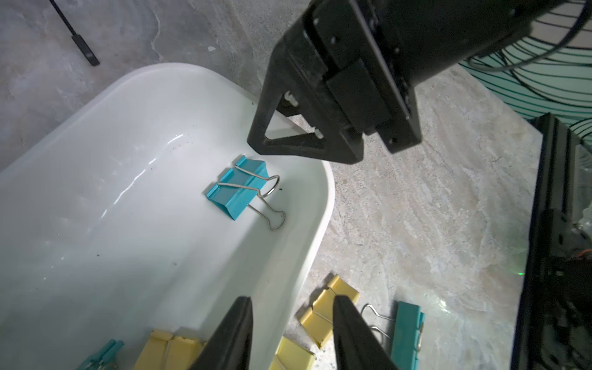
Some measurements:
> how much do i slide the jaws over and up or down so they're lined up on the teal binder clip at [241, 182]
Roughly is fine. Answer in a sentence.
For the TCP to aim directly at the teal binder clip at [241, 182], the required in-plane correction is 45 mm to the left and 10 mm up.
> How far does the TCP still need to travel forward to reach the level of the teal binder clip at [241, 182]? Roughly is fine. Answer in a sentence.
The approach depth from the fingertips to the teal binder clip at [241, 182] is about 103 mm.
